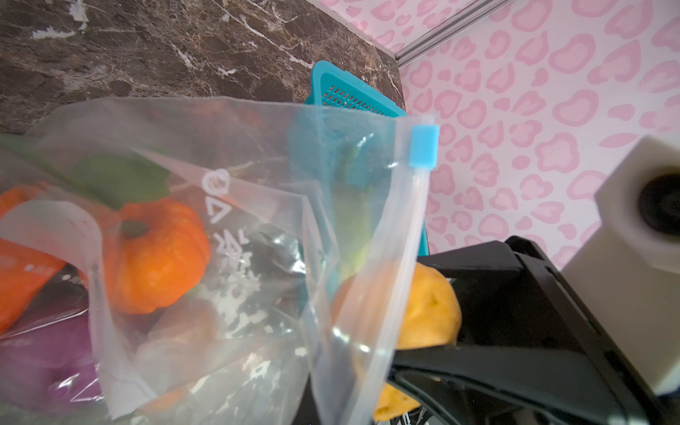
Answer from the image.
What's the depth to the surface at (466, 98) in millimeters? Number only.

666

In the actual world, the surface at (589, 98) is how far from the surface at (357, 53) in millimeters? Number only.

515

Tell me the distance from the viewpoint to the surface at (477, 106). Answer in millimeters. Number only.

652

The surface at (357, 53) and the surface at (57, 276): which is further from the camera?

surface at (357, 53)

